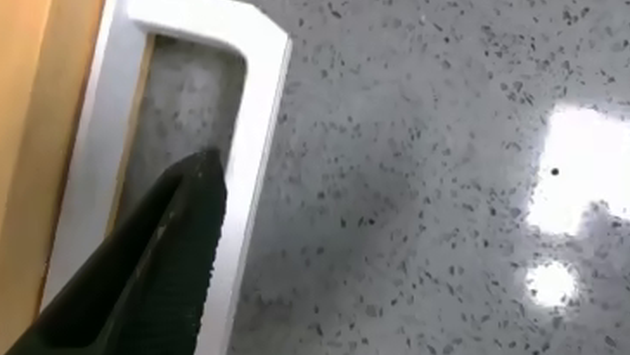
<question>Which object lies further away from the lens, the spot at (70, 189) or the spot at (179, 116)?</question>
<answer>The spot at (179, 116).</answer>
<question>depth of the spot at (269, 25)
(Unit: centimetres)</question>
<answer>19.2 centimetres.</answer>
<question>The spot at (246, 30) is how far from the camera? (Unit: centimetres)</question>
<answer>19.2 centimetres.</answer>
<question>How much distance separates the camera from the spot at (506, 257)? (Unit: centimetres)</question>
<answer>22.7 centimetres.</answer>
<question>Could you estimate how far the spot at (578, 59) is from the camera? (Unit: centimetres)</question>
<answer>22.4 centimetres.</answer>
